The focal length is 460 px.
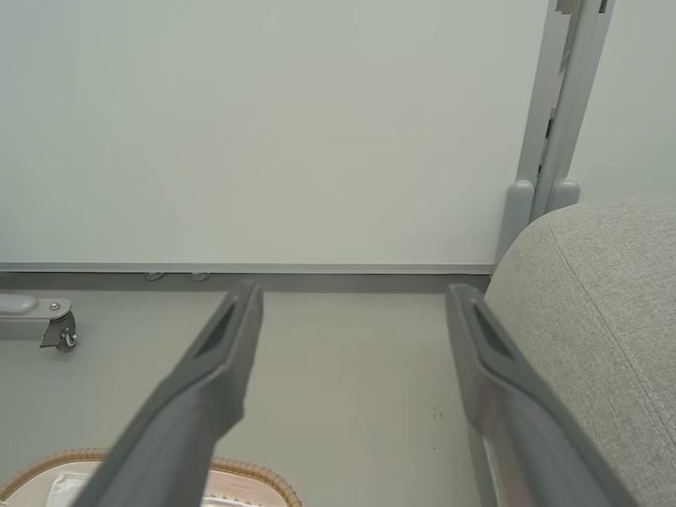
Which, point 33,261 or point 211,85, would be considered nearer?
point 211,85

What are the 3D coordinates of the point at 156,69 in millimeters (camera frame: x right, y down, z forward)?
(-247, -251, 625)

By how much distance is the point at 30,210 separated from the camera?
2.501 feet

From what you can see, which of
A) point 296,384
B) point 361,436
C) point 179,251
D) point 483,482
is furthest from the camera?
point 179,251

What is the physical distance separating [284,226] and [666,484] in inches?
23.82

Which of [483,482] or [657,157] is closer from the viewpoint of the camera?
[483,482]

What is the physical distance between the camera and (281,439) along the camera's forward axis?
0.60 meters

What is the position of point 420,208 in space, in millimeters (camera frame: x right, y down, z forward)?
(130, -71, 723)

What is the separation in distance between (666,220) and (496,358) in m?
0.37

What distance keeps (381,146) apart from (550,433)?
62.9 centimetres

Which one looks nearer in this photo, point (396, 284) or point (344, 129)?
point (344, 129)

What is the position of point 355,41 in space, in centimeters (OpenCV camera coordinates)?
(2.3, -27.3, 59.6)

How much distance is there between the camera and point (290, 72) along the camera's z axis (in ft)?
2.04

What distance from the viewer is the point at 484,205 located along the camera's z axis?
714 mm

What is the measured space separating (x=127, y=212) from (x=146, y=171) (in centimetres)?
8.8

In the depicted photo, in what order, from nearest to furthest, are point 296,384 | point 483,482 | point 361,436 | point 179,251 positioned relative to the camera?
point 483,482 < point 361,436 < point 296,384 < point 179,251

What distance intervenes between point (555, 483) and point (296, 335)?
2.335 feet

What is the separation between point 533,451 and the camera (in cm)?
6.7

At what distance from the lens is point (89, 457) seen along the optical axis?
17.01 inches

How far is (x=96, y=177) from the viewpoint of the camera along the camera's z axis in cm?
72.2

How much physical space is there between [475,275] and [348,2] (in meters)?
0.48

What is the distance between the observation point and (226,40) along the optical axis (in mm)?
602

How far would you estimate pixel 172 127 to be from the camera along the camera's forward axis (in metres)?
0.67
